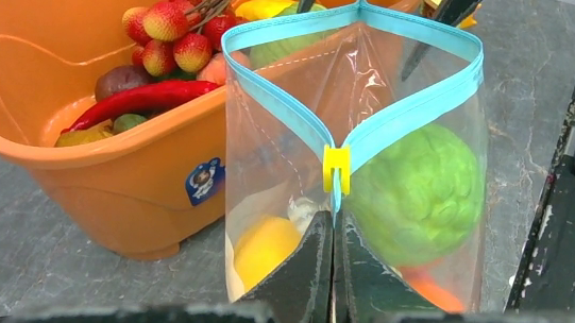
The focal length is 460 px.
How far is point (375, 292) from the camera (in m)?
0.084
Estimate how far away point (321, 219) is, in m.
0.134
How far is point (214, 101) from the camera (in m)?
0.305
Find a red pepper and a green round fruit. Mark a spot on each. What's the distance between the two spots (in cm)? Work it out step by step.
Red pepper: pixel (158, 97), depth ~ 44.1 cm
Green round fruit: pixel (416, 199), depth ~ 19.6 cm
Offset across the image ~ 22.1 cm
Depth offset = 44.1 - 19.6 = 24.5 cm
Total distance = sqrt(offset across the image**2 + depth offset**2) = sqrt(22.1**2 + 24.5**2) = 33.0 cm
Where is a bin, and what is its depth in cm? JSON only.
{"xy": [30, 39], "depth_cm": 44.9}
